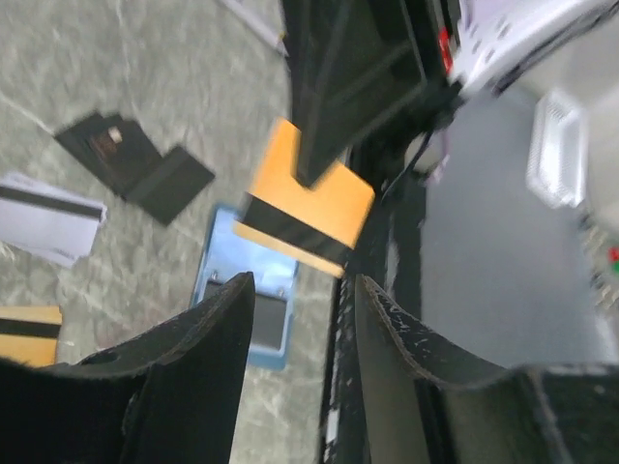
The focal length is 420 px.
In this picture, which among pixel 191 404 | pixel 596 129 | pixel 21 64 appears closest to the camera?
pixel 191 404

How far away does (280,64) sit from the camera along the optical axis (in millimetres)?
578

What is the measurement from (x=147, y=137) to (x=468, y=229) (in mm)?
459

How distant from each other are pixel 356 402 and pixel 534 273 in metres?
0.399

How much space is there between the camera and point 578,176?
75.8 centimetres

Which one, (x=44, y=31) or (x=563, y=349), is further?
(x=563, y=349)

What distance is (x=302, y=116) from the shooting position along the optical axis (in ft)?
0.601

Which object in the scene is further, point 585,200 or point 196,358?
point 585,200

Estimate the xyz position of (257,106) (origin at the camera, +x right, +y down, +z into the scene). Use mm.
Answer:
(-65, -159, 533)

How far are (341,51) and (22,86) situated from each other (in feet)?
1.245

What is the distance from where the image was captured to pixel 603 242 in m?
0.784

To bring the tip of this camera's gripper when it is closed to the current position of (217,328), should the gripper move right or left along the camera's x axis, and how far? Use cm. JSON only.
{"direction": "left", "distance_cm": 1.9}

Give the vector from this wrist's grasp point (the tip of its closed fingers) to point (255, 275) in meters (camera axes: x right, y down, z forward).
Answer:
(-0.054, 0.027, 0.290)

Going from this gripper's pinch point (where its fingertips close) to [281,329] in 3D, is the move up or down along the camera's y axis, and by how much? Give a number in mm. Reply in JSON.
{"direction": "down", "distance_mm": 81}

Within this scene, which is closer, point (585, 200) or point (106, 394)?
point (106, 394)

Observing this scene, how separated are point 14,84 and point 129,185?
14.3 cm

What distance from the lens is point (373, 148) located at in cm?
57.3

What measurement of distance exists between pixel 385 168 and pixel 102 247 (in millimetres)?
353

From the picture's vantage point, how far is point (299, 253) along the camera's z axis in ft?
0.660

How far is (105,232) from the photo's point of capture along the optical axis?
0.395m

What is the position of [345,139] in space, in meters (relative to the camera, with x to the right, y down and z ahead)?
(0.017, -0.043, 0.196)

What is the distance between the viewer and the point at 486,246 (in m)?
0.630

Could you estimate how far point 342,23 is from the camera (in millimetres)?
168

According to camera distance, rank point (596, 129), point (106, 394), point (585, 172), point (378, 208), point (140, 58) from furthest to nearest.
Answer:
1. point (596, 129)
2. point (585, 172)
3. point (378, 208)
4. point (140, 58)
5. point (106, 394)

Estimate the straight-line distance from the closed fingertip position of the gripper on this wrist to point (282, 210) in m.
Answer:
0.050

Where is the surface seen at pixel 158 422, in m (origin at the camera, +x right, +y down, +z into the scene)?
(-0.022, 0.028, 0.061)

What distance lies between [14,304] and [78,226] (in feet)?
0.267
